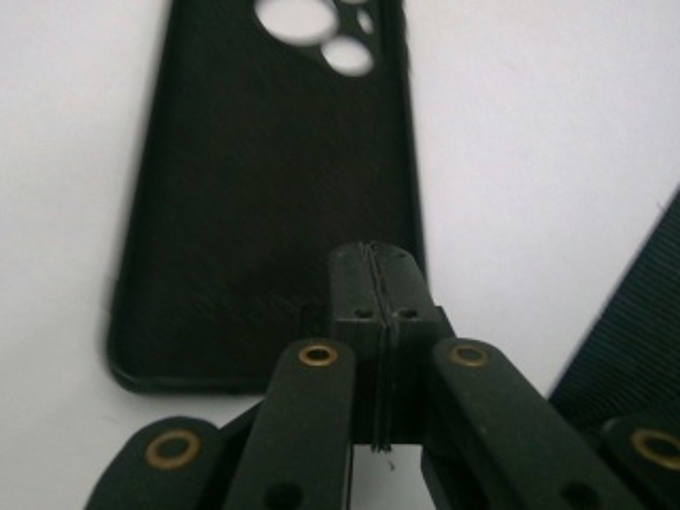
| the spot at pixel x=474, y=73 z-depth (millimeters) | 168 |
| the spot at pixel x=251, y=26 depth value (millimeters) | 158 |
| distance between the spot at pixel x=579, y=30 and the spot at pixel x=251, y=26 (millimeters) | 129 |
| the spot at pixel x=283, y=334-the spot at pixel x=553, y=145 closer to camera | spot at pixel x=283, y=334 |
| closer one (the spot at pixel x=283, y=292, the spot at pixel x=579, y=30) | spot at pixel x=283, y=292 |
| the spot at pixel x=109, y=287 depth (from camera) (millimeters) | 115 |
